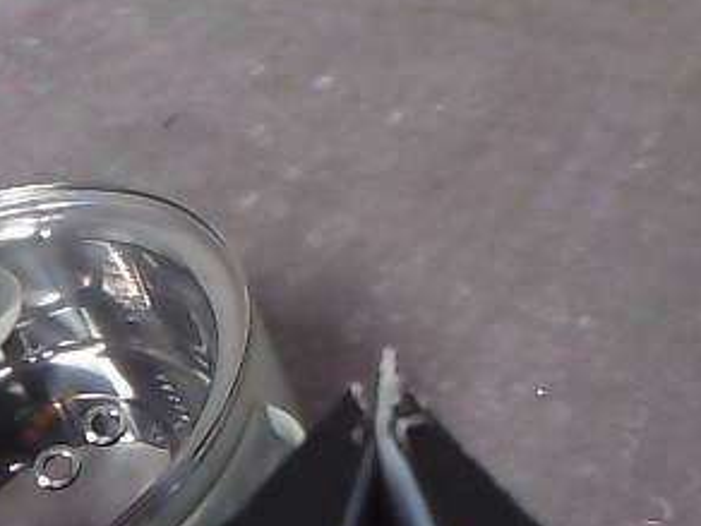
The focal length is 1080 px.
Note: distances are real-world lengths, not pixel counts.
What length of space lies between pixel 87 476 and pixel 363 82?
0.36 m

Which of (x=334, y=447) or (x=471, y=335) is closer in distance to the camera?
(x=334, y=447)

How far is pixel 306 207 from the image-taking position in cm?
70.0

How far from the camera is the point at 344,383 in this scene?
0.59 metres

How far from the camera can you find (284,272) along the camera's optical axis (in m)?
0.66

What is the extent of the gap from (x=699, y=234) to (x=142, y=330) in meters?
0.32

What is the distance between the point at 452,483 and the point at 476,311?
50.6 centimetres

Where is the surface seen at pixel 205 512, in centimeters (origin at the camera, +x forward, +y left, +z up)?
(39.8, 5.2, -9.0)

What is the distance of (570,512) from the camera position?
0.50m

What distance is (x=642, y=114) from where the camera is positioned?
0.70 metres

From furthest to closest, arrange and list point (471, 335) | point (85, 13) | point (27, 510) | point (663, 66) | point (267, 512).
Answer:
point (85, 13) → point (663, 66) → point (471, 335) → point (27, 510) → point (267, 512)

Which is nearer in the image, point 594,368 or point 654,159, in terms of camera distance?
point 594,368

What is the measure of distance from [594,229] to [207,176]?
0.27 meters

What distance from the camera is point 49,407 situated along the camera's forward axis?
0.56 meters

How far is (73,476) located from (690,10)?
21.19 inches

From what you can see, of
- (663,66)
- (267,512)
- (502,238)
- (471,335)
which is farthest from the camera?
(663,66)

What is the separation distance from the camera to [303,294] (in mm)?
642

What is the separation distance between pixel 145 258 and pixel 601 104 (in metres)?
0.36

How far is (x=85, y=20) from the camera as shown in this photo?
0.94 m

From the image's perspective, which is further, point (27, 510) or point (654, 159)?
point (654, 159)

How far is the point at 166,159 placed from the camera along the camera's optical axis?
0.77m

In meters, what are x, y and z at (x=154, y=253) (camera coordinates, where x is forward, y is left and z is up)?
(0.503, 0.090, 0.005)

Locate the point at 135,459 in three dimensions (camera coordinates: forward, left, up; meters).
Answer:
(0.561, 0.109, -0.100)
